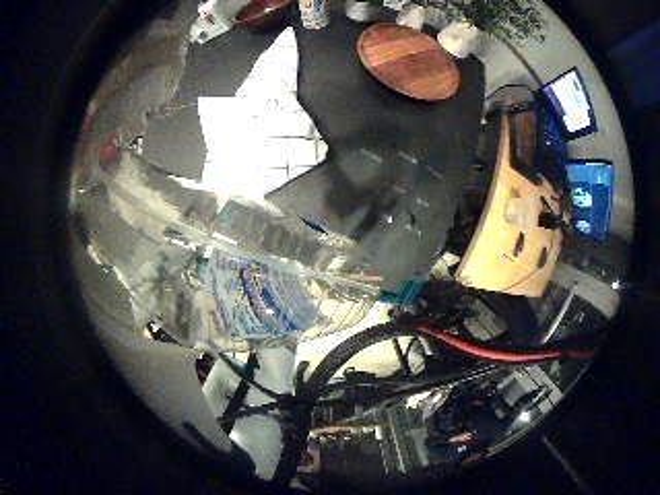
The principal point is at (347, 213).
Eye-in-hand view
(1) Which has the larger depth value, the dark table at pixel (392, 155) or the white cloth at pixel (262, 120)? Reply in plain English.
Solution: Given the dark table at pixel (392, 155) and the white cloth at pixel (262, 120), the farther one from the lens is the dark table.
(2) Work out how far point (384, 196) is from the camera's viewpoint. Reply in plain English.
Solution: Measured from the camera, point (384, 196) is 32.0 cm away.
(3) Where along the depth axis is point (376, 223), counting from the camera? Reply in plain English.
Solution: The range from the camera to point (376, 223) is 32.6 cm.
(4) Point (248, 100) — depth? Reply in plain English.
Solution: The camera sees point (248, 100) at a depth of 23.8 cm.
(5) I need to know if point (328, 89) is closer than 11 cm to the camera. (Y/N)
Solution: N
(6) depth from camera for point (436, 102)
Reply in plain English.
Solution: Seen from the camera, point (436, 102) lies at a depth of 30.2 cm.
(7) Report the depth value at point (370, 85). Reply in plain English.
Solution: The depth of point (370, 85) is 28.7 cm.
